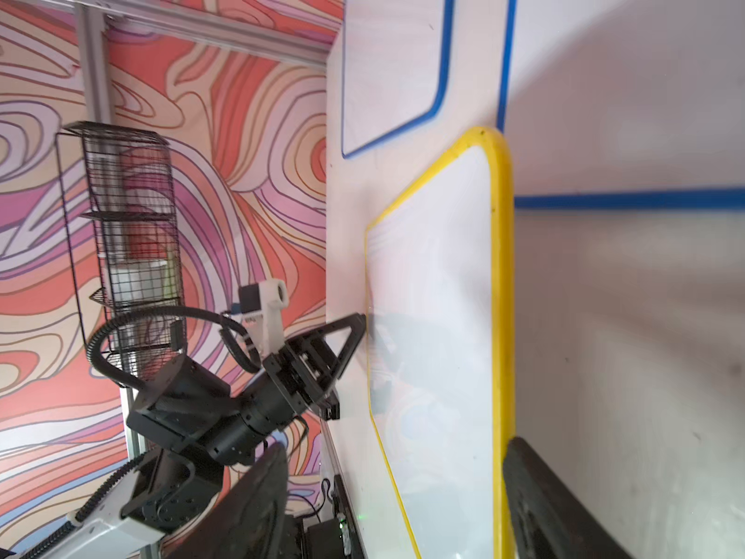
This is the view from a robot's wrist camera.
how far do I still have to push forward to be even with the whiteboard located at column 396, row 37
283 millimeters.

